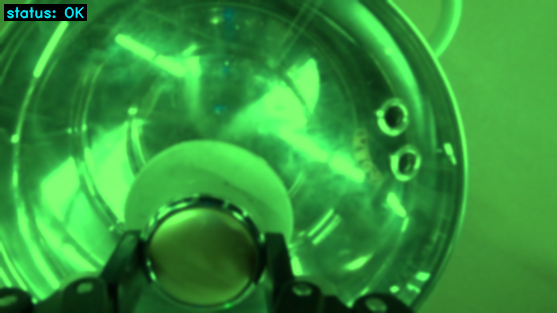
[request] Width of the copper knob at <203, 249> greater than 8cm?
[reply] no
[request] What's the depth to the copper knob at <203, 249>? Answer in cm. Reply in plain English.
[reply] I'd estimate 15.0cm.
